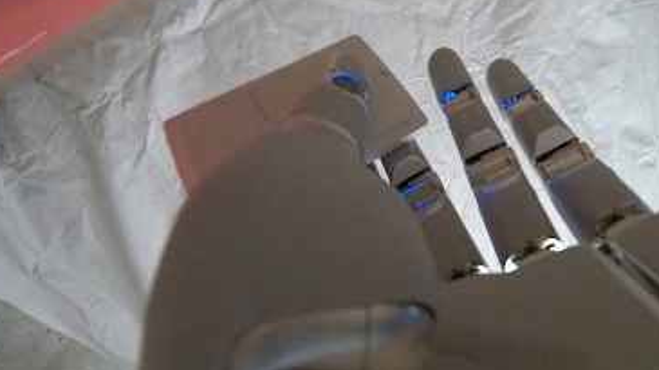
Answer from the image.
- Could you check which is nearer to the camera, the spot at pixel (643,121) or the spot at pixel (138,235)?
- The spot at pixel (643,121), by the look of it.
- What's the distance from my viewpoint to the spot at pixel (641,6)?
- Maybe 588mm.
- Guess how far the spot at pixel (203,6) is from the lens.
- Depth: 690mm.
